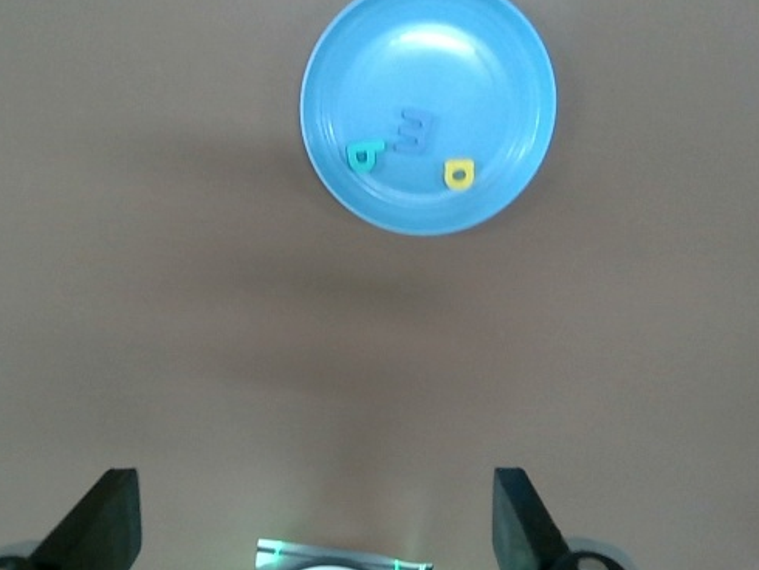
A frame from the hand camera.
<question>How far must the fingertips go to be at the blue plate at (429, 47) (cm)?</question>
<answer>38.0cm.</answer>
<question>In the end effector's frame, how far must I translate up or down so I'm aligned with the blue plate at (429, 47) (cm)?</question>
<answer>19.6cm up.</answer>
